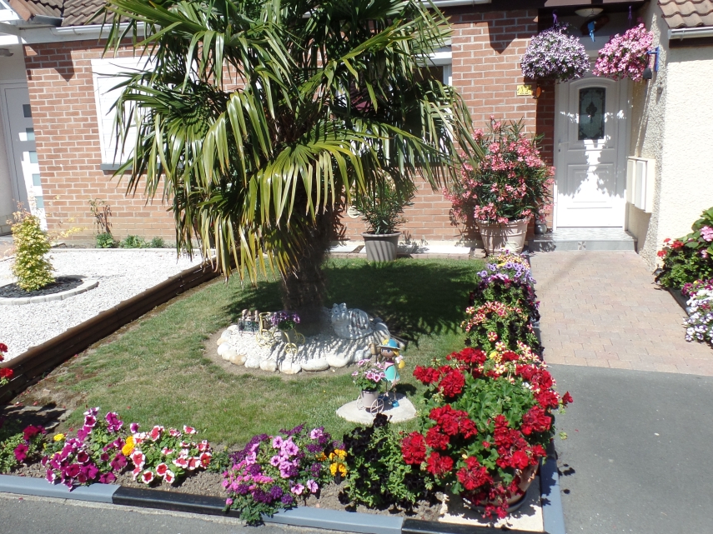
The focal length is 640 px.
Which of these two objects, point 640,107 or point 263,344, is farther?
point 640,107

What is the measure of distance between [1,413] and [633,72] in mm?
8049

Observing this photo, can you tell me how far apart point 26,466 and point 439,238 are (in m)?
6.91

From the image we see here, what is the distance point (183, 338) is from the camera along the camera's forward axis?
6288mm

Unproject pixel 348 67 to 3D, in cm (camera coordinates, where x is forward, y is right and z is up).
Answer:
(452, -6, 140)

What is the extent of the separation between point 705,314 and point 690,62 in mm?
3234

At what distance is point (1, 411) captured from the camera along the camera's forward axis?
15.9 ft

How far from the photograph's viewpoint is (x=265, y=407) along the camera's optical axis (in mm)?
4731

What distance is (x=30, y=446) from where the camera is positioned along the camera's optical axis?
13.5ft

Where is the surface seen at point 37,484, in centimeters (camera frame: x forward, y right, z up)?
(386, -188, -128)

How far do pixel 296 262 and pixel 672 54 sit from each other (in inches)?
205

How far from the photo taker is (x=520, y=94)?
914 cm

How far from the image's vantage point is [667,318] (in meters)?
6.44

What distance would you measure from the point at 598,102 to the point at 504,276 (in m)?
5.04

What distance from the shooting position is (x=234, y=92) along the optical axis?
179 inches

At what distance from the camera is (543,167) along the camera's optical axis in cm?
866

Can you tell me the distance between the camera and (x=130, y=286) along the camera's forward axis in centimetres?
800

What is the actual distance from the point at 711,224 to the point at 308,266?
15.0ft

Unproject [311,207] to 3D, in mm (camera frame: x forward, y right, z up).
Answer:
(4323, -300, 396)

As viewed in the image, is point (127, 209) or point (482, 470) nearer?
point (482, 470)

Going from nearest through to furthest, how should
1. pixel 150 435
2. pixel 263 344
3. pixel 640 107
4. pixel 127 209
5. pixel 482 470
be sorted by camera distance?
1. pixel 482 470
2. pixel 150 435
3. pixel 263 344
4. pixel 640 107
5. pixel 127 209

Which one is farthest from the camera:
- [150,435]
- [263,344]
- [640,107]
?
[640,107]

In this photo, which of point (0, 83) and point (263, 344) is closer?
point (263, 344)
